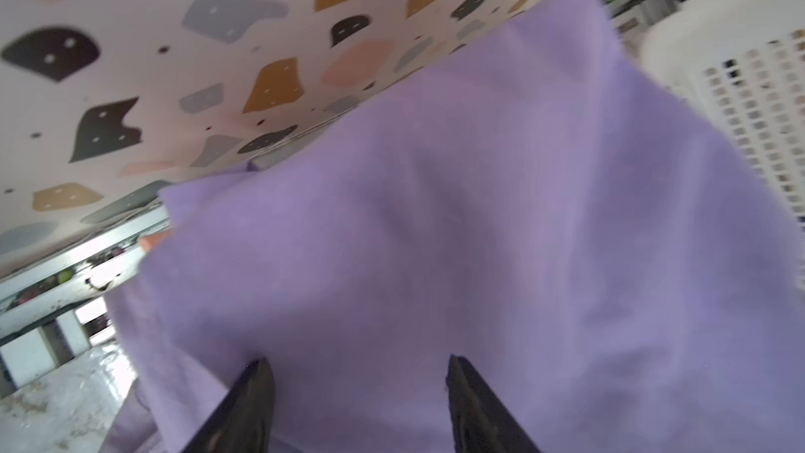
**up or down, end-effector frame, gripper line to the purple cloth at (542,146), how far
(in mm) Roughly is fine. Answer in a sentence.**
Viewed through the wrist-mounted camera, the purple cloth at (542,146) is displaced vertically from the gripper's boresight by 46 millimetres up.

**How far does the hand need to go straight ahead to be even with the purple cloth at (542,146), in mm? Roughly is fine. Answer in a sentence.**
Along the tool axis, the purple cloth at (542,146) sits beyond the tool tip by 54 millimetres.

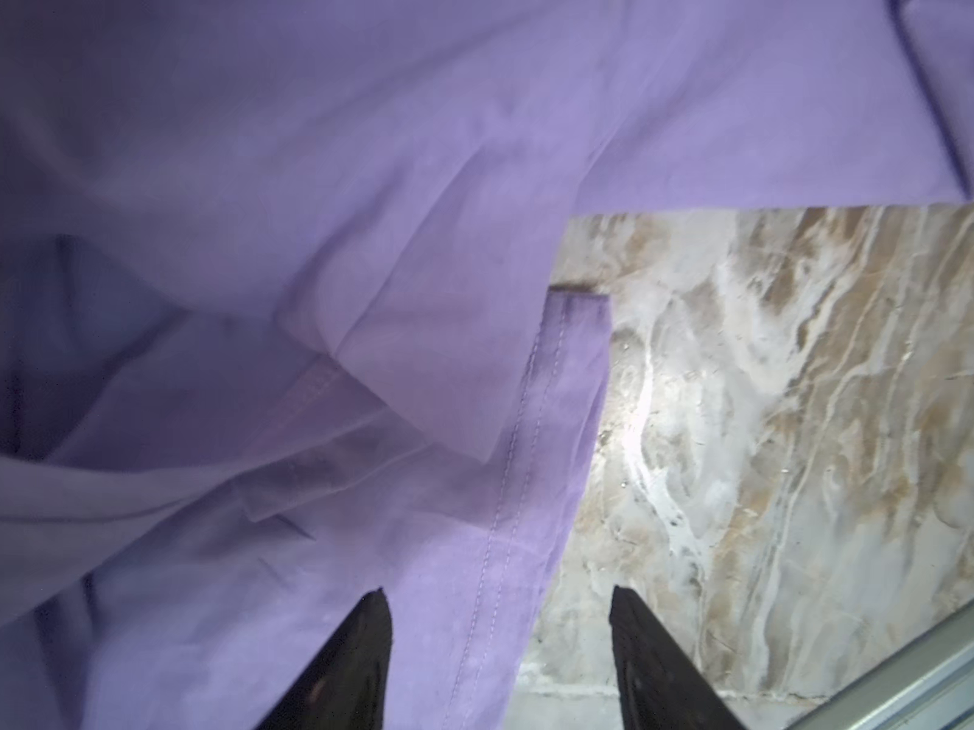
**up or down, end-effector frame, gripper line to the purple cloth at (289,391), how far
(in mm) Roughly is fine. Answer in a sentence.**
Viewed through the wrist-mounted camera, the purple cloth at (289,391) is displaced vertically from the gripper's boresight by 35 millimetres up.

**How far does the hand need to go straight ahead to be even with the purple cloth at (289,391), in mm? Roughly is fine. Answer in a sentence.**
Along the tool axis, the purple cloth at (289,391) sits beyond the tool tip by 38 millimetres.

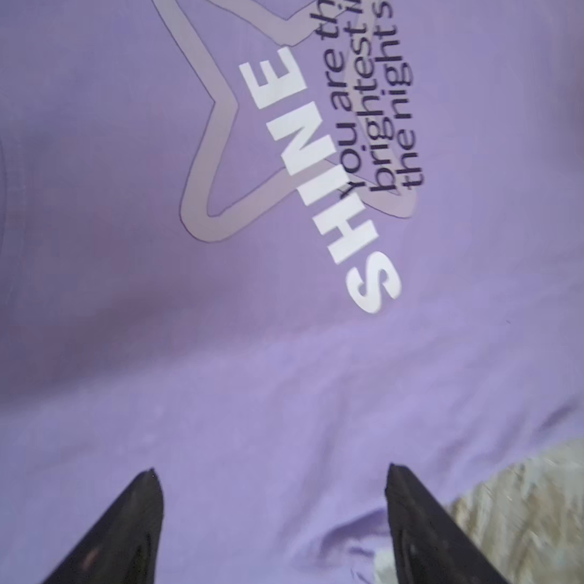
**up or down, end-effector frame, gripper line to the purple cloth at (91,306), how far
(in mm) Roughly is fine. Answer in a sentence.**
Viewed through the wrist-mounted camera, the purple cloth is displaced vertically from the gripper's boresight by 10 millimetres up.

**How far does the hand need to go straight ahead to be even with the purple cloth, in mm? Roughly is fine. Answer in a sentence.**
Along the tool axis, the purple cloth sits beyond the tool tip by 73 millimetres.

